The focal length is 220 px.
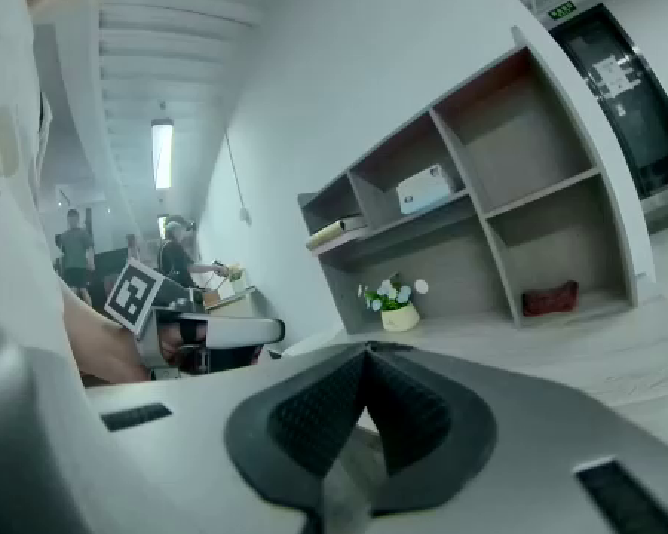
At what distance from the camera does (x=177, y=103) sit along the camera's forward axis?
1715 millimetres

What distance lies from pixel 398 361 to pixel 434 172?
53.0 cm

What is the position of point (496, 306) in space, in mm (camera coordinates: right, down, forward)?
(460, 129, 548)

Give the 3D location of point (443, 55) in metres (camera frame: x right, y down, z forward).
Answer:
(0.291, -0.586, 0.409)

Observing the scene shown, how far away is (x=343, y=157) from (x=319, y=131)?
0.659 ft

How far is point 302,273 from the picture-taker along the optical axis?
1357 mm

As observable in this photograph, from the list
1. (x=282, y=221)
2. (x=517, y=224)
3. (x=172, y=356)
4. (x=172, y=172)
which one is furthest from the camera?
(x=172, y=172)

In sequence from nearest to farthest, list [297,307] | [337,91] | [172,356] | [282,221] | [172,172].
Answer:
[172,356]
[337,91]
[282,221]
[297,307]
[172,172]

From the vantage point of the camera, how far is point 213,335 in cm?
21.3

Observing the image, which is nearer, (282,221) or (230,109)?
(282,221)

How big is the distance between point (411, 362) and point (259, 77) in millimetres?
1765

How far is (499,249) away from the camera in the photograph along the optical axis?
16.30 inches

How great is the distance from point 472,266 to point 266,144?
4.391 ft

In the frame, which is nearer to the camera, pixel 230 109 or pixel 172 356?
pixel 172 356

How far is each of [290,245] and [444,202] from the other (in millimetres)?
1051

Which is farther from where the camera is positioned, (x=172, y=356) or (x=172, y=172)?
(x=172, y=172)

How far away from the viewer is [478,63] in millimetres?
354

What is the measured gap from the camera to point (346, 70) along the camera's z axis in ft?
2.189

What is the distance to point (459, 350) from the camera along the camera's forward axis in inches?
18.59

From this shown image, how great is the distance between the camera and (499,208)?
1.210 feet

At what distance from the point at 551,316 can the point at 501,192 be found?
0.328 metres

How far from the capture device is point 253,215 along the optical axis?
1.684 m

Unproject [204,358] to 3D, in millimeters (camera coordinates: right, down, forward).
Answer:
(-150, 107, 242)
